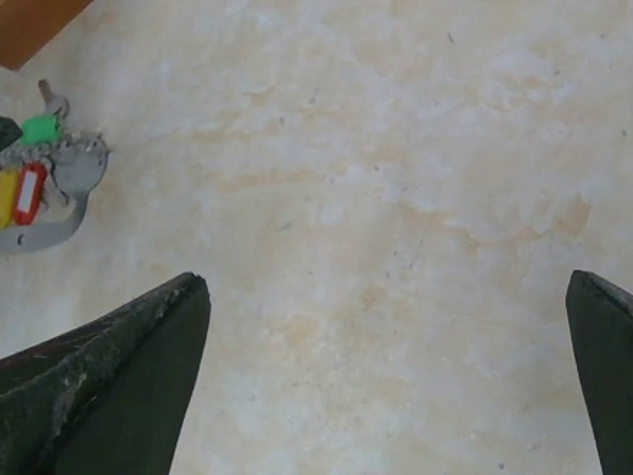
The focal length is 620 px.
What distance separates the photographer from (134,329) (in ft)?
0.37

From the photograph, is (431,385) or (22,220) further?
(22,220)

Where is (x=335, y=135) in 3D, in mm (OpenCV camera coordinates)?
(12, -60, 367)

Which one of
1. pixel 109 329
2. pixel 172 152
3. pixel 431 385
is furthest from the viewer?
pixel 172 152

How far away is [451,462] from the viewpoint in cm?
29.2

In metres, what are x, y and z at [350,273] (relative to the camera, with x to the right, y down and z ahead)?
(0.020, 0.019, 0.342)

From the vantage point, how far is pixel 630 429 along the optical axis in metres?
0.10

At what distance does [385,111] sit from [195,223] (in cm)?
14.4

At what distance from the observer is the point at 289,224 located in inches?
14.61

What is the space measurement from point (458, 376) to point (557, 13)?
0.20m

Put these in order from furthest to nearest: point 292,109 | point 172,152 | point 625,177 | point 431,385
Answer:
point 172,152
point 292,109
point 431,385
point 625,177

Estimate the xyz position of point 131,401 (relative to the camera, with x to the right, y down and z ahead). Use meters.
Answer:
(-0.031, 0.027, 0.111)

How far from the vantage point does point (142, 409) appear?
4.61 inches

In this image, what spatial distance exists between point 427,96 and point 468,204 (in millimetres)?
69

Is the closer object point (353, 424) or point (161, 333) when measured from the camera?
point (161, 333)

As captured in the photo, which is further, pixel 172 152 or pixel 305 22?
pixel 172 152

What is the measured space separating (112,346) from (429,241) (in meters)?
0.23

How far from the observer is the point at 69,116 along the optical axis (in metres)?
0.50

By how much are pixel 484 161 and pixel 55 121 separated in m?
0.35

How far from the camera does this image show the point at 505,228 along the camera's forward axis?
0.30m

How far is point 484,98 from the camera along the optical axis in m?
0.32

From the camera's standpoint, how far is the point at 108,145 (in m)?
0.47

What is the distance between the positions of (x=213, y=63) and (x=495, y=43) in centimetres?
20.1
